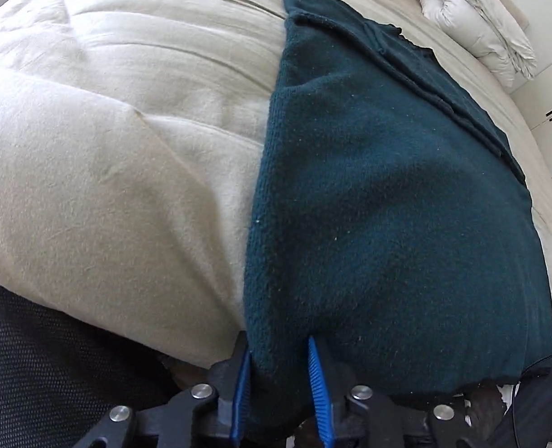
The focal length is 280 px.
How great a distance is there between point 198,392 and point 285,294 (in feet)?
0.180

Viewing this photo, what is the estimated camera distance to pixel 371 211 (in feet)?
0.490

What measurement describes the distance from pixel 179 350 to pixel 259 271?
46mm

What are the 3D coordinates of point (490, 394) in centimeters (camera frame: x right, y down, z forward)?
(27.6, 20.3, 22.0)

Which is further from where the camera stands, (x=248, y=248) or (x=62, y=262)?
(x=248, y=248)

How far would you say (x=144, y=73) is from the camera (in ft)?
0.444

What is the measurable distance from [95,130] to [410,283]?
0.182 meters

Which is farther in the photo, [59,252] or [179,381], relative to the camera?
[179,381]

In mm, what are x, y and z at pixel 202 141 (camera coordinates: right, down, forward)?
(-36, -42, 130)

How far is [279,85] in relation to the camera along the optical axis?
0.551ft

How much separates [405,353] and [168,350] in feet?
0.419

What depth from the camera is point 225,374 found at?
7.9 centimetres

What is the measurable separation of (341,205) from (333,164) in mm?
27

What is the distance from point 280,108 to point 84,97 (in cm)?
11.0

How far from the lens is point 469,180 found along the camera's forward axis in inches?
8.82

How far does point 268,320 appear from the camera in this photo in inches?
4.01

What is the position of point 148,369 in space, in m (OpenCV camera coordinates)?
(-0.063, 0.068, 0.110)

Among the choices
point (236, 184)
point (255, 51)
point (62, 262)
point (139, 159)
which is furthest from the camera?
point (255, 51)

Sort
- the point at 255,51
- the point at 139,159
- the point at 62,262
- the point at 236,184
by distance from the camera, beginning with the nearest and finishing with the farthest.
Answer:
the point at 62,262 < the point at 139,159 < the point at 236,184 < the point at 255,51

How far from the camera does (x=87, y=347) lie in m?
0.085

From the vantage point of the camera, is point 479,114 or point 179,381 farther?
point 479,114

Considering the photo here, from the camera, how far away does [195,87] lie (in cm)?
14.4

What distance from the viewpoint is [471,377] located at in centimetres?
16.0
